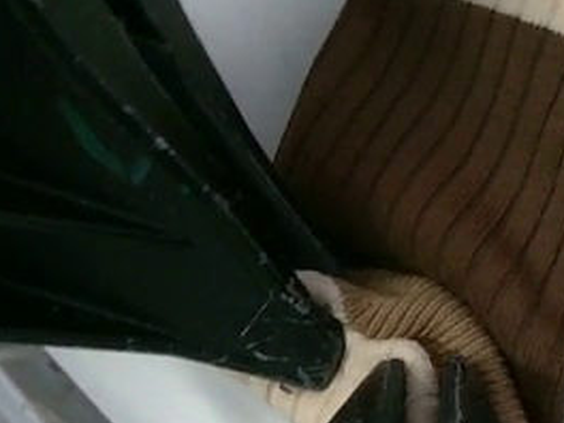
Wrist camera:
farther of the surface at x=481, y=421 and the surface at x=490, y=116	The surface at x=490, y=116.
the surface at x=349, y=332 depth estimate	15.2 cm.
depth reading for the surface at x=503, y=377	14.2 cm.
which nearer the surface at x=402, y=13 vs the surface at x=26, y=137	The surface at x=26, y=137.
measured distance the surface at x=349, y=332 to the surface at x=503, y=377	2.9 cm.
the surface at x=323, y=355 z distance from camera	15.1 cm.
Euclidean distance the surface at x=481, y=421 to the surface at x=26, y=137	8.2 cm.
